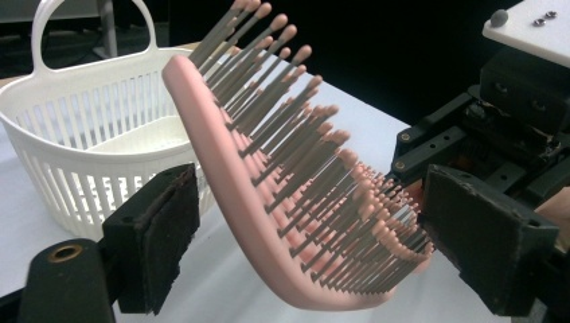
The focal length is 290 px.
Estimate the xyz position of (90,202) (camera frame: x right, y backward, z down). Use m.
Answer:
(-0.121, -0.180, 0.025)

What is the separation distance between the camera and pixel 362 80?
1300 millimetres

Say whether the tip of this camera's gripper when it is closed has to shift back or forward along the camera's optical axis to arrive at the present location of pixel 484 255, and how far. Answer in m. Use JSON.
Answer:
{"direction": "back", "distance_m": 0.040}

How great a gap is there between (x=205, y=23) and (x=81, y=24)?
877 mm

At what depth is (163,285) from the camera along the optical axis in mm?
68

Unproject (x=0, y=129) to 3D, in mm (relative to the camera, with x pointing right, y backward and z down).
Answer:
(-268, -273, -30)

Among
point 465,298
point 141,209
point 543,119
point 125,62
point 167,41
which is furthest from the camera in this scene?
point 167,41

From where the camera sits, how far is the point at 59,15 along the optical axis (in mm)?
1398

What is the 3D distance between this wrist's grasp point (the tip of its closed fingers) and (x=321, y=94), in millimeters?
414

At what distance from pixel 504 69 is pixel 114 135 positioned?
28.5 cm

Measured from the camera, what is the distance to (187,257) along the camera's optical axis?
0.752 feet

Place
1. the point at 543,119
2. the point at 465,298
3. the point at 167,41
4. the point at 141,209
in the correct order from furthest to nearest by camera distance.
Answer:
the point at 167,41 → the point at 465,298 → the point at 543,119 → the point at 141,209

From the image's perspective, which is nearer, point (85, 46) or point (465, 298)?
point (465, 298)

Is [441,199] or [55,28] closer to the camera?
[441,199]

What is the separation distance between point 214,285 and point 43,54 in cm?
192.4

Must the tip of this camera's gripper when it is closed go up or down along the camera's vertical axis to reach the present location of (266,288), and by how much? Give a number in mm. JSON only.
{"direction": "down", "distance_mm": 92}

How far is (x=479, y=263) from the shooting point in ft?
0.247

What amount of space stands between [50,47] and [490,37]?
2106 millimetres

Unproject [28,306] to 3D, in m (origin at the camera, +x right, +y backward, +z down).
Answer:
(-0.037, -0.042, 0.021)

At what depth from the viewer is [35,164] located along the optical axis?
168mm

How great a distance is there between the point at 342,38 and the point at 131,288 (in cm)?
136.5

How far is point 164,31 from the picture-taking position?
2.109 metres

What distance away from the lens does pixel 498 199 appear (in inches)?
2.90

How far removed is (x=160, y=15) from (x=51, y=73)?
2323 millimetres

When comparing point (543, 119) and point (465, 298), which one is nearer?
point (543, 119)

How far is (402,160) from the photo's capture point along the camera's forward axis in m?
0.171

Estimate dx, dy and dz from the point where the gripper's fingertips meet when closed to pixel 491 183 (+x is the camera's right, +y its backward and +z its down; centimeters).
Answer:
(9.6, -3.4, 0.4)
